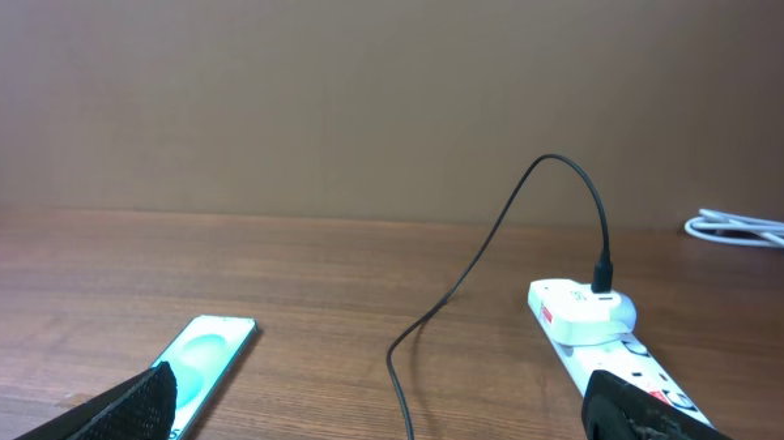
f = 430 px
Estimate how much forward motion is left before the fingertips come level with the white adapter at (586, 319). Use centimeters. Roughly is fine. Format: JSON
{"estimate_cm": 20}
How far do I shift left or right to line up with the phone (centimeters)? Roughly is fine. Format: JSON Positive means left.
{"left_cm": 16}
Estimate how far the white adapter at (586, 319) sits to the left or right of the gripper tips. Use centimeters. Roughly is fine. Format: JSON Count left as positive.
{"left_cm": -16}
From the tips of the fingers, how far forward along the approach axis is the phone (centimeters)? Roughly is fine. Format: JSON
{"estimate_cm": 22}
